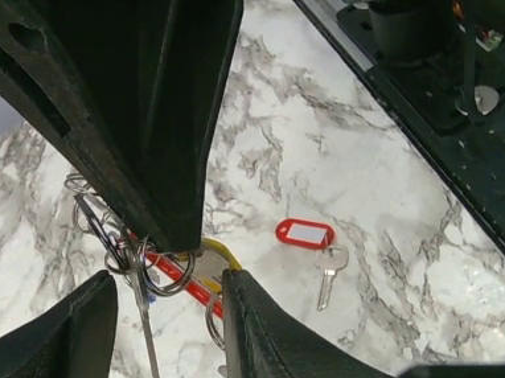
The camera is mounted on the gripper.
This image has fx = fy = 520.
Which side of the gripper, left or right, faces toward the red clip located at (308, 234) in the camera image? -> right
In a per-half count of items, which half's total, right or left, does the silver key located at (337, 251) add to? -> right
